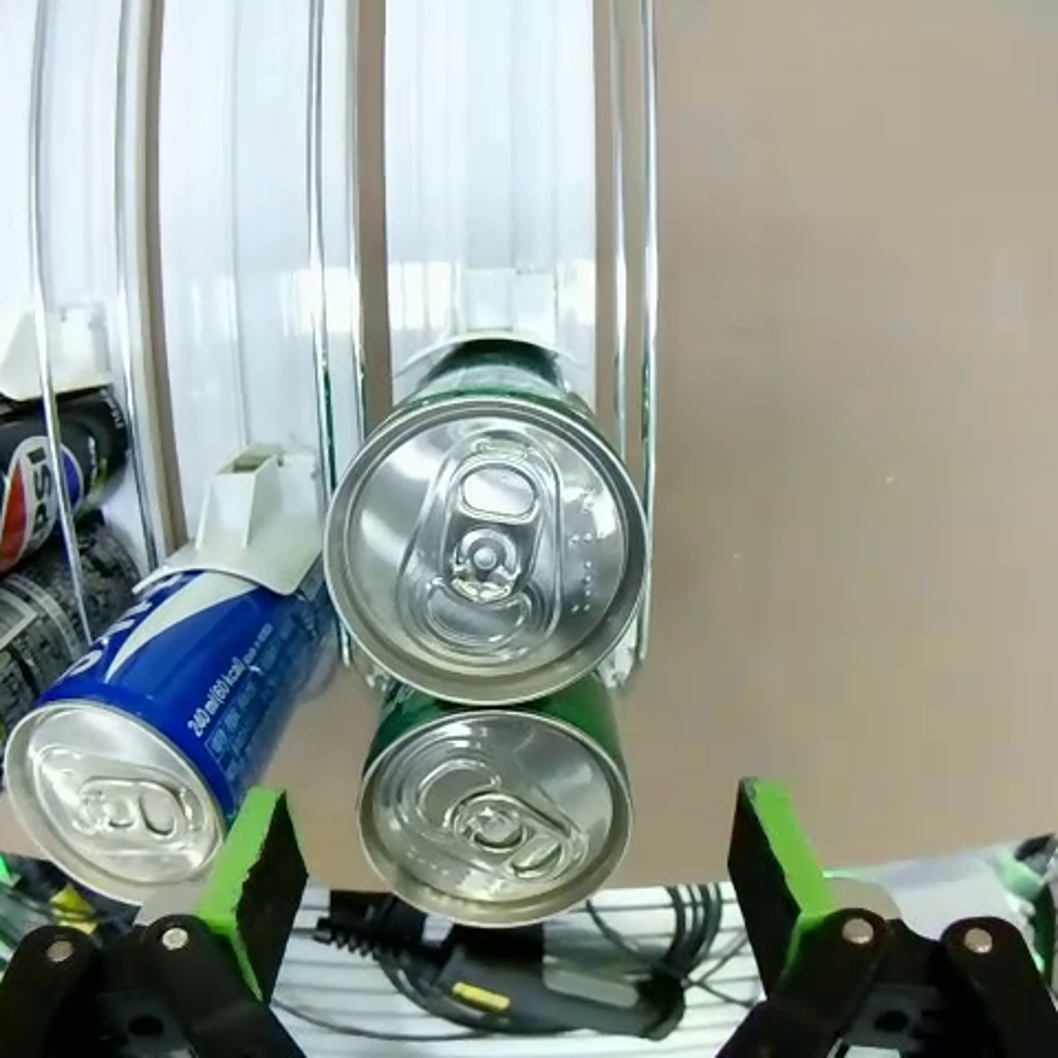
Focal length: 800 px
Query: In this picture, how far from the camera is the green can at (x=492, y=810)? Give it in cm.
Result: ~13.9 cm
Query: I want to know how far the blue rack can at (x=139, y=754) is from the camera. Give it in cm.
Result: ~13.6 cm
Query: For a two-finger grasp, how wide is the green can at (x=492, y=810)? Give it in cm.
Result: ~5.0 cm
